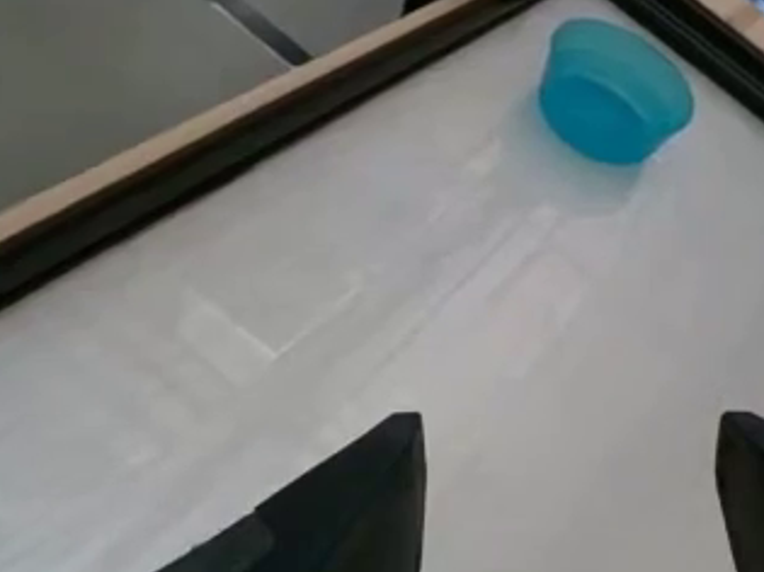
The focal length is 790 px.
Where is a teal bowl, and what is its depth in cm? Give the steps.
Position in the image: (617, 90)
Edges: (552, 35), (662, 145)
Size in pixels = √((662 - 552)² + (145 - 35)²) = 156 px
Actual size ≈ 11.4 cm
Depth = focal length × actual size / size in pixels = 790 × 11.4 / 156 = 57.7 cm
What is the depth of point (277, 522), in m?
0.074
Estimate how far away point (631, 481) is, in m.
0.442
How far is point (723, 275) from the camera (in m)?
0.580
